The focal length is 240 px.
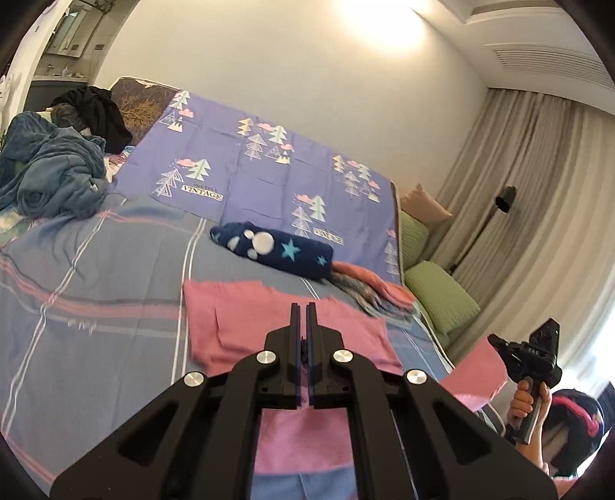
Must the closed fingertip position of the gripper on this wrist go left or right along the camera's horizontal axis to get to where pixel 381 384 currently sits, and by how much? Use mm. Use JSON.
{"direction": "right", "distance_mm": 24}

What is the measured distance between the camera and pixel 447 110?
136.6 cm

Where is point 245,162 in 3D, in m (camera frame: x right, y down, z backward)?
(-0.282, -0.414, -1.045)

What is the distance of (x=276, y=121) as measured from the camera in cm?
124.8

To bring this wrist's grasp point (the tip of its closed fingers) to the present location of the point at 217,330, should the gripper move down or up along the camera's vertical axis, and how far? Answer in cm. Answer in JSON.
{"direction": "down", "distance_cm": 8.9}

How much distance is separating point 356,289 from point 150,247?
557 mm

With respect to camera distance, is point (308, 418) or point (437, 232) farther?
point (437, 232)

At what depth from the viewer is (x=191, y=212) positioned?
0.732 metres

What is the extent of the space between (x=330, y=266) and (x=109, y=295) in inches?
22.54

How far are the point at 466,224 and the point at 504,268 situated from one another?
465mm

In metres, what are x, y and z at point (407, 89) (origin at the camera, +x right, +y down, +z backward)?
(0.722, -1.129, -1.264)

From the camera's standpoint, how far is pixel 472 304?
105.8 cm

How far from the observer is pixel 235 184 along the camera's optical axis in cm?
95.2

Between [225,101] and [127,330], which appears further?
[225,101]

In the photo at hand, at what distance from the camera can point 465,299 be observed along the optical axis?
1.107 meters

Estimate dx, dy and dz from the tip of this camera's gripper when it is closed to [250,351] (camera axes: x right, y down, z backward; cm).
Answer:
(-8.2, 11.8, -19.8)

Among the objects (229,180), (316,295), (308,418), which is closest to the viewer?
(308,418)

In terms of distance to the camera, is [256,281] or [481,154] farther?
[481,154]

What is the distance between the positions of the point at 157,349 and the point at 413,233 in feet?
5.215

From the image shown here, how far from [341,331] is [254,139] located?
103.2 cm

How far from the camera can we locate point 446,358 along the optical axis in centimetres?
79.9

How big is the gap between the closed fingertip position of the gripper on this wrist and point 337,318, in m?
0.417

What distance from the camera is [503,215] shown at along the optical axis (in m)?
1.112

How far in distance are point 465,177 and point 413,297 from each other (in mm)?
1414

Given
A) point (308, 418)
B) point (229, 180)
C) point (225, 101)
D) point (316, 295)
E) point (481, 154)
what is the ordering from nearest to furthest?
point (308, 418), point (316, 295), point (229, 180), point (225, 101), point (481, 154)

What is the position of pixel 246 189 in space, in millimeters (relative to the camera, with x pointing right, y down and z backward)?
(-246, -261, -969)

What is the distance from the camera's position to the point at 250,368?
0.229 ft
